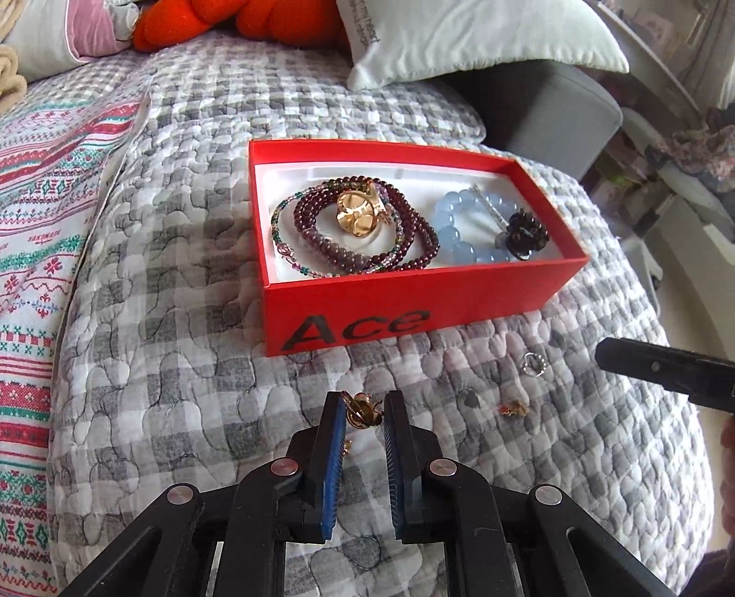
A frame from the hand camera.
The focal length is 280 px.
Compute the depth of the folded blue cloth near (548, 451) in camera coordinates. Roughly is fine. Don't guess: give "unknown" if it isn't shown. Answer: unknown
Is it more than 0.08 m from the camera to the spot at (345, 541)? Answer: Yes.
How much more distant from the viewpoint is the spot at (559, 132) than the spot at (568, 465)? Roughly is fine. Answer: Roughly 0.21 m.
Estimate the distance that separates the spot at (110, 313) and the gold earring near (361, 411). Roughly is fine. Don't guess: give "unknown" if it isn't shown. Answer: Roughly 0.14 m.
